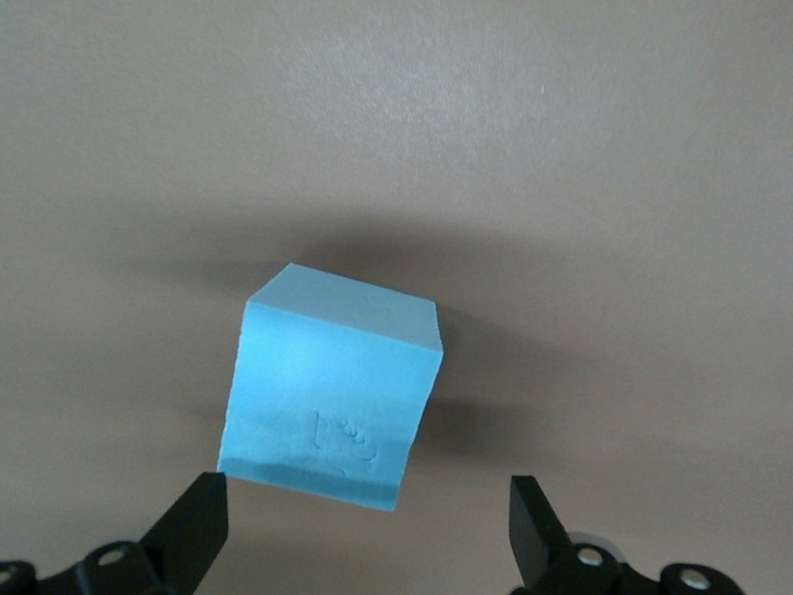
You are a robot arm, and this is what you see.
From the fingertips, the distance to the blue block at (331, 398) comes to 0.04 m.
